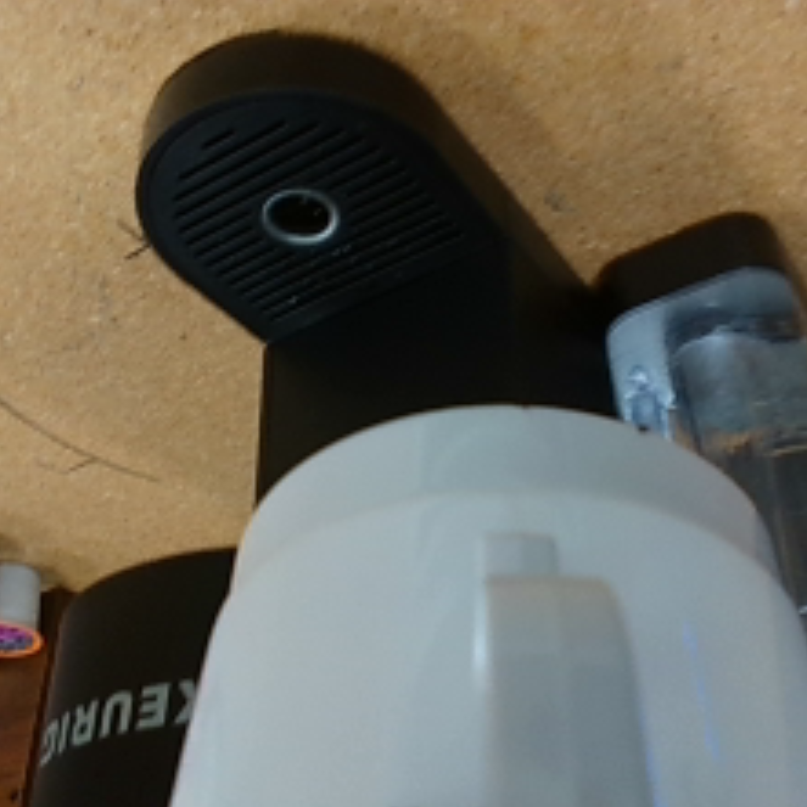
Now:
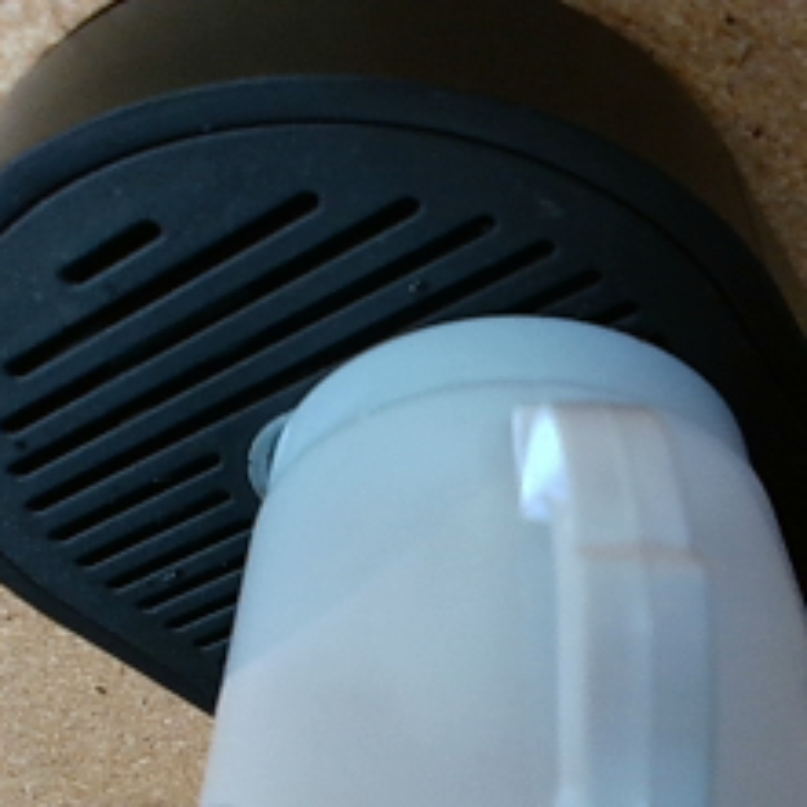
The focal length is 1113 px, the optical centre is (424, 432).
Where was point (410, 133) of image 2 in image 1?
[315, 104]
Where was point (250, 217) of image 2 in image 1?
[265, 128]
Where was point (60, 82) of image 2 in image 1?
[201, 82]
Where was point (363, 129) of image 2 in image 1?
[300, 103]
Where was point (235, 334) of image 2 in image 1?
[259, 166]
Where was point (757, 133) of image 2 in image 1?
[446, 90]
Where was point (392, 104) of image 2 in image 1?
[309, 96]
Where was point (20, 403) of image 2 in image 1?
[182, 191]
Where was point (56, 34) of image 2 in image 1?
[191, 56]
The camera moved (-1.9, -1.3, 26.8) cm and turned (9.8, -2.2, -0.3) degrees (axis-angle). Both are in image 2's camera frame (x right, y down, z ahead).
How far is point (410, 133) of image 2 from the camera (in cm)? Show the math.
Match in image 1: (315, 104)
Lens distortion: small
Corrected for the turn = (315, 104) rotated by (-9.8, 2.2, 0.3) degrees = (362, 303)
Shift in y = 303 - 133 = 170 px
Pixels from centre = 303 - 432 = -129 px
Depth = (focal length · move down - pixels from centre · move ahead) / shift = (1113 · (-1.3) - (-129) · 26.8) / 170 = (-1446.9 - (-3457.2)) / 170 = 2010.3 / 170 = 11.8 cm
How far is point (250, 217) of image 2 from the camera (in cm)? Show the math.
Match in image 1: (265, 128)
Lens distortion: small
Corrected for the turn = (265, 128) rotated by (-9.8, 2.2, 0.3) degrees = (314, 326)
Shift in y = 326 - 217 = 109 px
Pixels from centre = 326 - 432 = -106 px
Depth = (focal length · move down - pixels from centre · move ahead) / shift = (1113 · (-1.3) - (-106) · 26.8) / 109 = (-1446.9 - (-2840.8)) / 109 = 1393.9 / 109 = 12.8 cm
